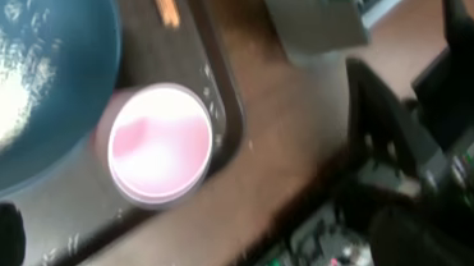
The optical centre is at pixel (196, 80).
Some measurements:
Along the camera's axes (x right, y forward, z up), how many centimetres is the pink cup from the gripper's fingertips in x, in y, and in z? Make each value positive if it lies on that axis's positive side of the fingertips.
[-3.3, 21.7, -0.7]

